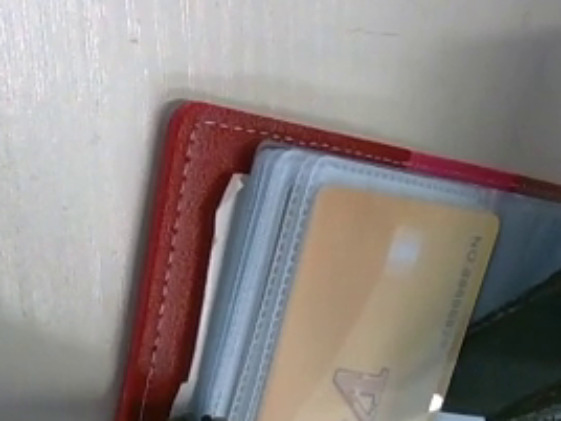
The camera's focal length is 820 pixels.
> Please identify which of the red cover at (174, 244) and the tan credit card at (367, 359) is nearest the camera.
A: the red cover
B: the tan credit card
A
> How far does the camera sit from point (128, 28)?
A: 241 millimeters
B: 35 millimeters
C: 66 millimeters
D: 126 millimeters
D
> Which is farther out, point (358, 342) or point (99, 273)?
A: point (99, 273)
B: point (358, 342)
B
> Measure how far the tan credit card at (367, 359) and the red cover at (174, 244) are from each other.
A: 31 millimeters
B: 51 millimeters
B
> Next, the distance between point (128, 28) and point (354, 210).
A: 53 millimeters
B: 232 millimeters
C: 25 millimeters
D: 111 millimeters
A
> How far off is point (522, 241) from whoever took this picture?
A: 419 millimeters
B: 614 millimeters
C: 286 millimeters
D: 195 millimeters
D
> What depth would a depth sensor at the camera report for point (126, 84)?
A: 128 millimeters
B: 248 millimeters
A
